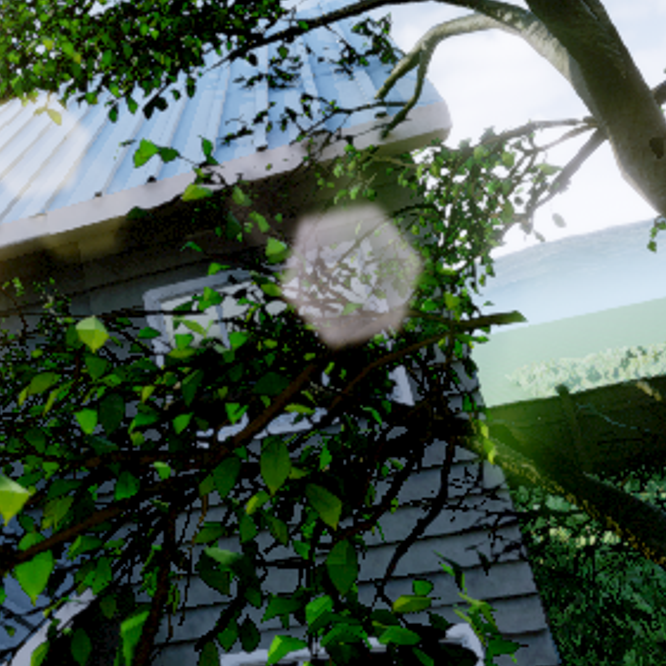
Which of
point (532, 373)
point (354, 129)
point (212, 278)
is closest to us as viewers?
point (354, 129)

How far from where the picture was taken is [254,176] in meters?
5.86

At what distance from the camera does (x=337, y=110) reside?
5696 millimetres

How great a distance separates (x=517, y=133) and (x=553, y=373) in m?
34.1

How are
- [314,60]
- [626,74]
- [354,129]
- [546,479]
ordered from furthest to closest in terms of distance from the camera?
[314,60] → [354,129] → [546,479] → [626,74]

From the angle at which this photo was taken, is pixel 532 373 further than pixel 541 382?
Yes

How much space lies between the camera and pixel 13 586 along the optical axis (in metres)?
5.59

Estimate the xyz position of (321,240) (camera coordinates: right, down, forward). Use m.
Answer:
(-0.13, -0.82, 6.46)

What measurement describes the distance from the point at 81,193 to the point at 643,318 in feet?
197

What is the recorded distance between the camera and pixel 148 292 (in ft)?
21.5

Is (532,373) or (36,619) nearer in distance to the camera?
(36,619)

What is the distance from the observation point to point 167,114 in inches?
306

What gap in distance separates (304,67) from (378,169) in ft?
6.59

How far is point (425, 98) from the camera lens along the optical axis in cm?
593

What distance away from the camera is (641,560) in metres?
13.9

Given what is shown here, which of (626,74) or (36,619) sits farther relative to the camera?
(36,619)

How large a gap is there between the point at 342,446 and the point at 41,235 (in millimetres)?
4925

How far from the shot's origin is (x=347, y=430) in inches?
72.8

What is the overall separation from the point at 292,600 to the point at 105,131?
7.57 meters

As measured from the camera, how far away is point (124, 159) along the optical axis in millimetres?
6684

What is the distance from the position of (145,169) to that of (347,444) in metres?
4.88

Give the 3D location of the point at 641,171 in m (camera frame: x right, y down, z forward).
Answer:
(1.01, -0.58, 2.78)

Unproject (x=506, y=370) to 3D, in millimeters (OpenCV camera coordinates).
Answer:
(9117, 1568, 46555)
